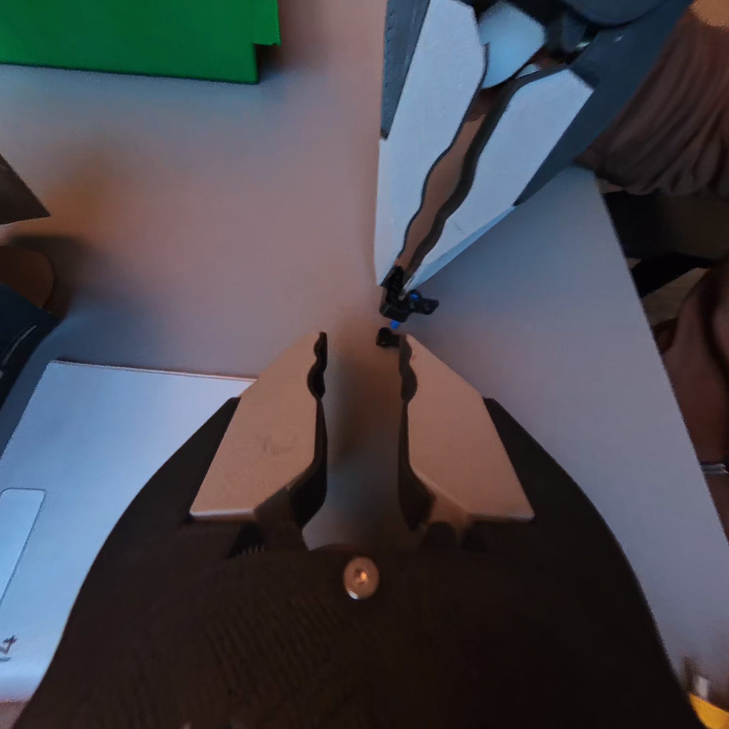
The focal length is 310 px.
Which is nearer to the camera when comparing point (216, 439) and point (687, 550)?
point (216, 439)

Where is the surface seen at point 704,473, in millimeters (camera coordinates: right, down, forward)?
(246, 79, 221)

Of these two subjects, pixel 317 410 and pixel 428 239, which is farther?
pixel 428 239

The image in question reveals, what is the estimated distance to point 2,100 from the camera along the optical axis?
187mm

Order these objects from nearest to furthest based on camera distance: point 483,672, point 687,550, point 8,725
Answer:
point 483,672 < point 8,725 < point 687,550

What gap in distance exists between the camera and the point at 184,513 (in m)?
0.063

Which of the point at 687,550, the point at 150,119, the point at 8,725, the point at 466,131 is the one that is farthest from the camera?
the point at 466,131

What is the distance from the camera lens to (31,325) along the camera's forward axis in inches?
5.35

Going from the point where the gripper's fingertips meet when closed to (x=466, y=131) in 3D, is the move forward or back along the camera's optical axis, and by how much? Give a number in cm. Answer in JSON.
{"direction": "forward", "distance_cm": 9.7}

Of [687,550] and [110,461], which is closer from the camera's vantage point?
[110,461]

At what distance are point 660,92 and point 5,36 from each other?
1.371ft

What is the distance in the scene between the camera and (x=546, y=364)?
0.188 m

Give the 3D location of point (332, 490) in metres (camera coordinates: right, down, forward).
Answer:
(-0.015, 0.060, 0.144)

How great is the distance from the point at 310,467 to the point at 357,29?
381 millimetres

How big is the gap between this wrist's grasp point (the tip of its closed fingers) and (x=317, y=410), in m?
0.070

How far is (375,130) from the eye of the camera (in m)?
0.233

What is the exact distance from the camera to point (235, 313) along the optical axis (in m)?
0.166

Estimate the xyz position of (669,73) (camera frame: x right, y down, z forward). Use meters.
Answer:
(0.203, -0.193, 0.203)

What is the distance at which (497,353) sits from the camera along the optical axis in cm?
18.5

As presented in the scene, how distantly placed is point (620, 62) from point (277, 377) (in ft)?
0.515

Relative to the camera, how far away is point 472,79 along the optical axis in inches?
4.22

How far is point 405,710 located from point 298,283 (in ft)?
0.566

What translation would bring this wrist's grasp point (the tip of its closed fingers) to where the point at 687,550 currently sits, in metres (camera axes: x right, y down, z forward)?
(0.172, 0.114, 0.010)

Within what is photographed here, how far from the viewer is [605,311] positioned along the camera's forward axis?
0.689ft

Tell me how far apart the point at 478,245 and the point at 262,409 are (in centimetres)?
18.9

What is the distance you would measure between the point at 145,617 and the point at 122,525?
22mm

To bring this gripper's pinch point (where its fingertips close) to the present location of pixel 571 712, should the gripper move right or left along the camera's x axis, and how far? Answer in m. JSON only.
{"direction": "right", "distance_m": 0.026}
